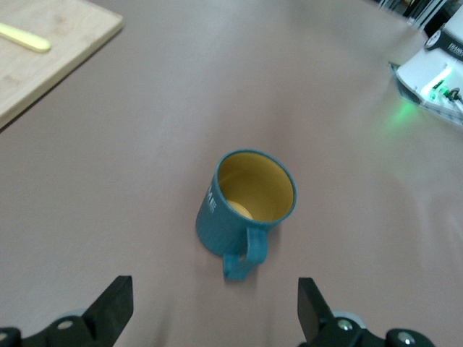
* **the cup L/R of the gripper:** Right
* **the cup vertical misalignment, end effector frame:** 29 millimetres up
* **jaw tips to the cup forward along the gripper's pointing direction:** 153 millimetres
